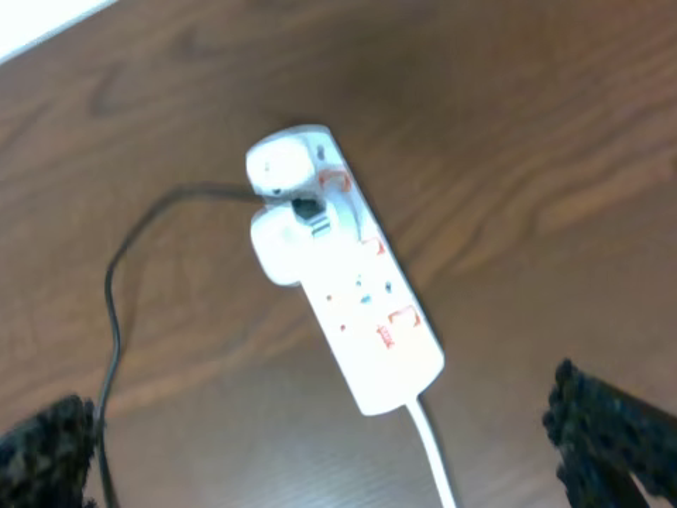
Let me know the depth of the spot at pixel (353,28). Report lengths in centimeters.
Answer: 37.0
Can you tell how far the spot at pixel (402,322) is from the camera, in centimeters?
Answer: 30.8
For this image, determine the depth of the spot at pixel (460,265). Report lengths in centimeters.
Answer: 33.4
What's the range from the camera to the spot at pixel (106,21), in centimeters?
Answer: 39.4
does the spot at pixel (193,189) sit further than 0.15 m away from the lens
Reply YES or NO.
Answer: YES
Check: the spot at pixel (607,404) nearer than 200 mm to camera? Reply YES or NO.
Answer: YES
